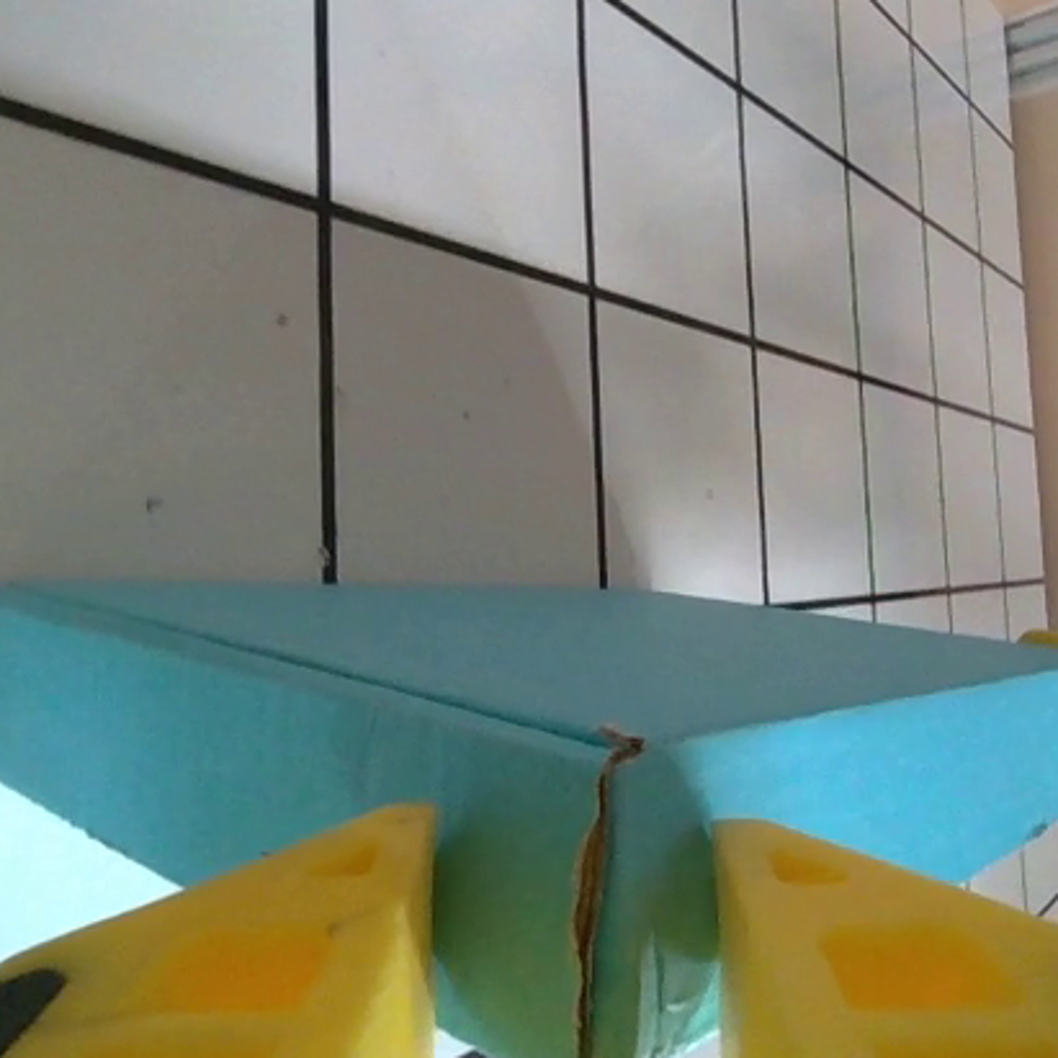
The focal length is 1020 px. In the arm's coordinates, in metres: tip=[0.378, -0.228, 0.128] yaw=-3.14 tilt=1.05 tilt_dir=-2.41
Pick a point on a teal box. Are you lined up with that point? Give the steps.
Teal box: at (207, 722)
Spot straight below the gripper: (569, 865)
Error right in the picture ~ -0.005 m
Error up in the picture ~ 0.012 m
Picture right, in the arm's axes = (cos(yaw), sin(yaw)) = (cos(-3.14), sin(-3.14)) = (-1.000, -0.002)
Picture up, in the arm's axes = (-sin(yaw), cos(yaw)) = (0.002, -1.000)
Move = error right * picture right + error up * picture up = -0.005 * (-1.000, -0.002) + 0.012 * (0.002, -1.000) = (0.005, -0.012) m
New position = tip + move = (0.378, -0.228) + (0.005, -0.012) = (0.383, -0.240) m
Distance to move = sqrt(0.005**2 + (-0.012)**2) = 0.013 m
Lined up (within 0.02 m)? 0.013 < 0.02, so yes
